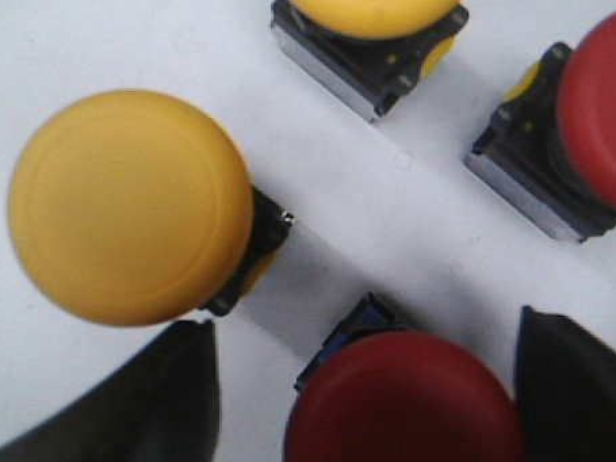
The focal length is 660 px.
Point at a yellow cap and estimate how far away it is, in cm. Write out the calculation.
Pixel: (129, 199)
Endpoints: (8, 207), (252, 207)
Size in the image = 252 − 8 = 244 px
Physical size ≈ 3.8 cm
Distance = focal length × physical size ÷ size in the image = 660 × 3.8 ÷ 244 = 10.3 cm
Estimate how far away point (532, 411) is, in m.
0.114
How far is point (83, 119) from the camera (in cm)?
10.7
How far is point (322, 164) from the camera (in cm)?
18.3
